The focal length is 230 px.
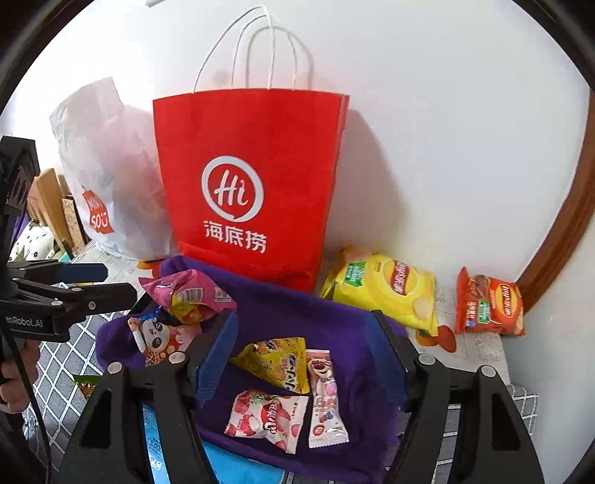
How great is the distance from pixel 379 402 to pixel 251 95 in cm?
33.3

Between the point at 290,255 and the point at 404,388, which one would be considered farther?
the point at 290,255

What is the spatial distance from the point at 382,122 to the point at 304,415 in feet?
1.19

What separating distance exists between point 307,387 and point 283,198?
20.7cm

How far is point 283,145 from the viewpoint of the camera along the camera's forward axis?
202mm

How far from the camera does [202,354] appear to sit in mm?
73

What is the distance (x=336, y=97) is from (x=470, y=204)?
279mm

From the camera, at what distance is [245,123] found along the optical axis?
0.639 feet

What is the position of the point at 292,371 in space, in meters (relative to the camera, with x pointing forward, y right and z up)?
(0.217, -0.011, -0.123)

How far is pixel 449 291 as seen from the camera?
1.262ft

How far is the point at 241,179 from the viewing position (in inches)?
9.37

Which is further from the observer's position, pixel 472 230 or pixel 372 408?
pixel 472 230

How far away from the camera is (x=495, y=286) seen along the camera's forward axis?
12.58 inches

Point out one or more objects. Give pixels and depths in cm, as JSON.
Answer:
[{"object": "yellow packet", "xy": [277, 363], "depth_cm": 21.0}]

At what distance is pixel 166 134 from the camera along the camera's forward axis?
21.6cm

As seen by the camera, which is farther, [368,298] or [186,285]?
[368,298]

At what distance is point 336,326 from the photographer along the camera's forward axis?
28.8 centimetres

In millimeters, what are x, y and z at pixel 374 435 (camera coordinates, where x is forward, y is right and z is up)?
(164, 71, -179)
